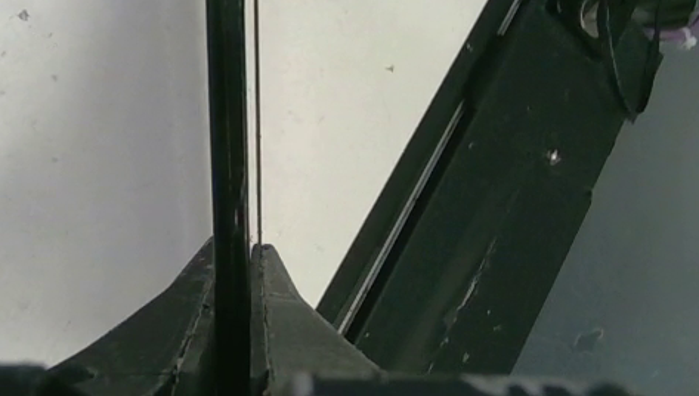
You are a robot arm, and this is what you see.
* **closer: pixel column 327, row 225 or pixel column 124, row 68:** Pixel column 124, row 68.
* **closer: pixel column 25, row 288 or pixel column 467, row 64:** Pixel column 25, row 288.
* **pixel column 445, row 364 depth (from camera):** 44 cm.
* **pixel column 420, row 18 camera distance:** 41 cm.
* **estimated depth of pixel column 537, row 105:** 47 cm.
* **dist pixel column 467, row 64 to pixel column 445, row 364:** 20 cm.
